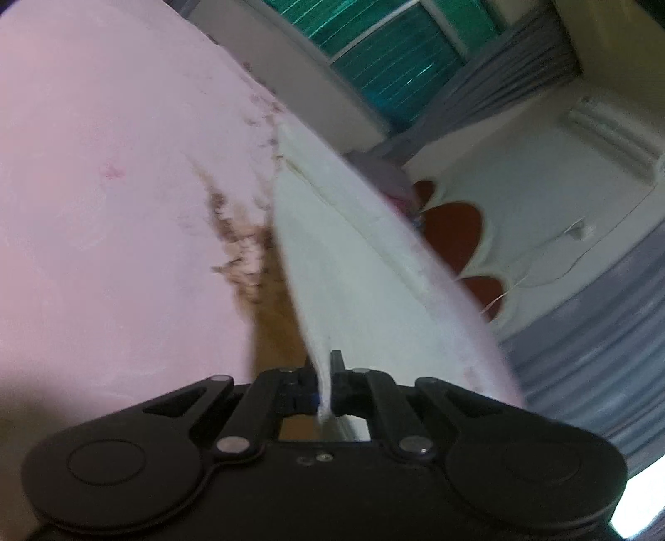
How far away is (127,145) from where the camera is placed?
5.90 inches

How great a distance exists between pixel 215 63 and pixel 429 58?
200.7 centimetres

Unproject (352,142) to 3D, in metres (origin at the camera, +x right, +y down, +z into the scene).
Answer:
(0.185, -0.996, 2.039)

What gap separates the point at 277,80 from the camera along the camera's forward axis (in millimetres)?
1661

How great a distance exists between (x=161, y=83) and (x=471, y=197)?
1967 millimetres

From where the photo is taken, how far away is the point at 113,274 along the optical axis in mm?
108

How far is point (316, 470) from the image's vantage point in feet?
0.175

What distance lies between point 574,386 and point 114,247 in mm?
1381

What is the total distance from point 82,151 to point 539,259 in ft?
5.691

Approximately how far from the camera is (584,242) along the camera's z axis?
1.149 m

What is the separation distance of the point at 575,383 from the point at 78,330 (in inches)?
54.57

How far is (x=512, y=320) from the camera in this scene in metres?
1.289

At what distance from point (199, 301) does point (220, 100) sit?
28.9 centimetres

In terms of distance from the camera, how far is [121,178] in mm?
135

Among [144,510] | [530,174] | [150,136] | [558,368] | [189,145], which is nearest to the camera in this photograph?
[144,510]

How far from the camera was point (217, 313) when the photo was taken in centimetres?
14.8

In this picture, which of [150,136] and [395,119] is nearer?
[150,136]

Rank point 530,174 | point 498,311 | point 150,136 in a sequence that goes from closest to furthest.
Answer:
point 150,136, point 498,311, point 530,174

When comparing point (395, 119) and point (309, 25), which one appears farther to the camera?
point (395, 119)

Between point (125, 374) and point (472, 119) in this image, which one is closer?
point (125, 374)

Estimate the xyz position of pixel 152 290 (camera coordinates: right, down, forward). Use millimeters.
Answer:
(-77, 3, 122)

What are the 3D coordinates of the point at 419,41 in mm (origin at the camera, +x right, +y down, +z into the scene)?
(636, -1659, 1575)

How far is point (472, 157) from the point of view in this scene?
6.664 feet
